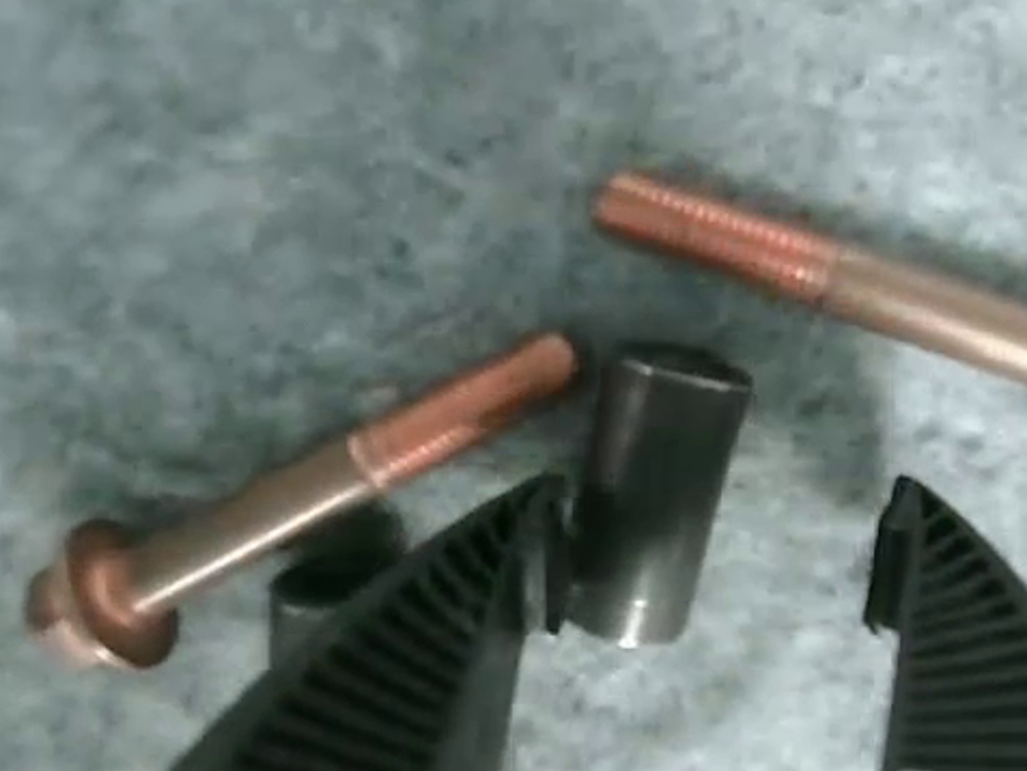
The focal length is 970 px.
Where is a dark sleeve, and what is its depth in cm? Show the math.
Location: (659, 494)
Endpoints: (579, 475), (716, 513)
Size in pixels = √((716 - 579)² + (513 - 475)²) = 142 px
Physical size ≈ 1.6 cm
Distance = focal length × physical size / size in pixels = 970 × 1.6 / 142 = 10.9 cm
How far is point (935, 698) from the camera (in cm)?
8.5
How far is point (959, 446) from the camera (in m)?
0.126
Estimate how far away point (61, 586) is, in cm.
11.8
